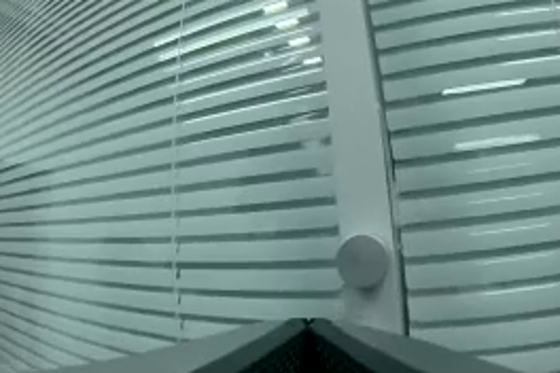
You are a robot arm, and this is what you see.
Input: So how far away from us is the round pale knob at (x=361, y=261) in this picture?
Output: 17.6 cm
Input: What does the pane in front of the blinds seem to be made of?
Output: It seems to be made of glass, since it is see-through and shows bright reflections.
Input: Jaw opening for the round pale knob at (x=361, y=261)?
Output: 3.0 cm
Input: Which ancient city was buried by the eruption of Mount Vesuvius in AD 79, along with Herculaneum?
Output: Pompeii
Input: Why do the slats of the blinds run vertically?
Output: They don't; they run roughly horizontally.
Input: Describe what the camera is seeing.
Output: The view is filled with slatted blinds behind what looks like glass, split by a pale upright frame with a round knob on it. Bright streaks of reflected light show on the glass, and the whole picture has a greenish tint. Dark angled shapes, probably the gripper's jaws, meet at the bottom edge.
